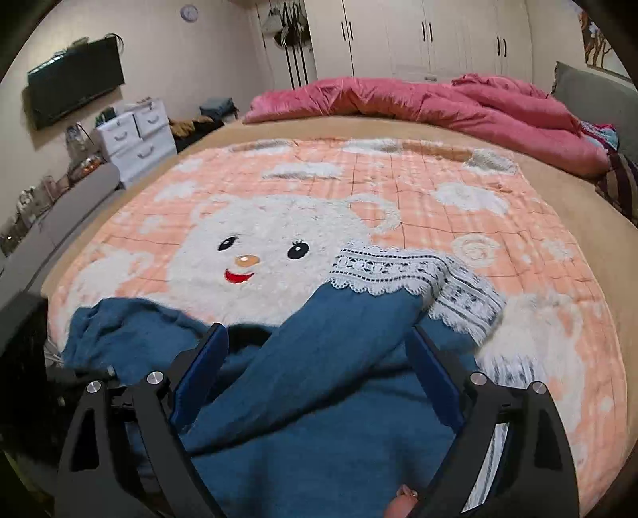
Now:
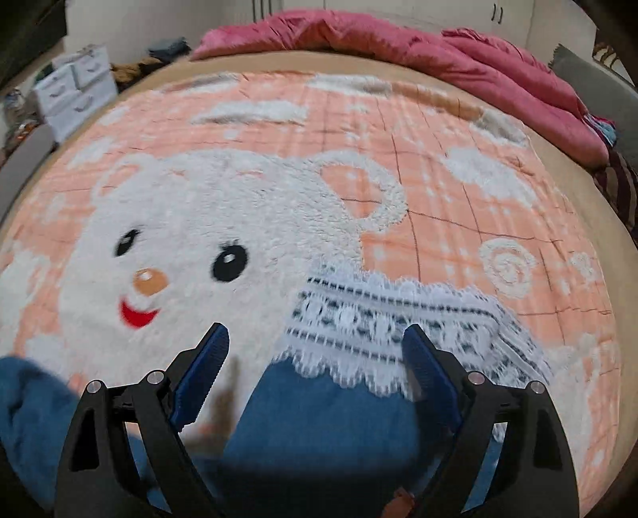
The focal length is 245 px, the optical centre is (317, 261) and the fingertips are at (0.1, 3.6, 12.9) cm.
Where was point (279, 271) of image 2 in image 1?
[326, 252]
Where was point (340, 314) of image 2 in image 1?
[356, 263]
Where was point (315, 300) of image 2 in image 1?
[344, 258]
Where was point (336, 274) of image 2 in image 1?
[354, 246]
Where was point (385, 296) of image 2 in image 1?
[379, 255]
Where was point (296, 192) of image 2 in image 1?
[336, 217]
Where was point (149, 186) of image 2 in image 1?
[239, 214]
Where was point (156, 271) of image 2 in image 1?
[252, 256]
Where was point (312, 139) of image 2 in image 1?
[345, 187]
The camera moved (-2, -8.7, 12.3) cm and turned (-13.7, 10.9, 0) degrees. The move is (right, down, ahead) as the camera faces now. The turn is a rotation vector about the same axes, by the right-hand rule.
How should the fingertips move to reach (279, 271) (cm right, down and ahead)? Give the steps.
Same point in image 1: (326, 252)
Lens distortion: small
With the camera's turn undone = (326, 252) rotated by (13.7, -10.9, 0) degrees = (278, 191)
Disparity in y = 191 - 271 = -80 px
Pixels from centre = 191 - 261 = -70 px
Depth = (focal length * move down - pixels from centre * move ahead) / disparity = (245 * (-8.7) - (-70) * 12.3) / (-80) = (-2131.5 - (-861)) / (-80) = -1270.5 / (-80) = 15.9 cm
Right of the camera = (x - centre x) * depth / focal length = (279 - 317) * 15.9 / 245 = -2.5 cm
Down from the camera = (y - centre y) * depth / focal length = (271 - 261) * 15.9 / 245 = 0.6 cm
Offset = (right, down, depth) - fingertips = (-2.5, 0.6, 15.9) - (0.1, 3.6, 12.9) = (-2.6, -3.0, 3.0) cm
Between the fingers? no
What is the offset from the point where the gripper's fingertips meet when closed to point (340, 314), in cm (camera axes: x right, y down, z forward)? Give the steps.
Same point in image 1: (356, 263)
Lens distortion: small
With the camera's turn undone = (356, 263) rotated by (13.7, -10.9, 0) degrees = (309, 204)
Disparity in y = 204 - 314 = -110 px
Pixels from centre = 204 - 261 = -57 px
Depth = (focal length * move down - pixels from centre * move ahead) / disparity = (245 * (-8.7) - (-57) * 12.3) / (-110) = (-2131.5 - (-701.1)) / (-110) = -1430.4 / (-110) = 13.0 cm
Right of the camera = (x - centre x) * depth / focal length = (340 - 317) * 13.0 / 245 = 1.2 cm
Down from the camera = (y - centre y) * depth / focal length = (314 - 261) * 13.0 / 245 = 2.8 cm
Offset = (right, down, depth) - fingertips = (1.2, 2.8, 13.0) - (0.1, 3.6, 12.9) = (1.1, -0.8, 0.1) cm
Between the fingers? yes
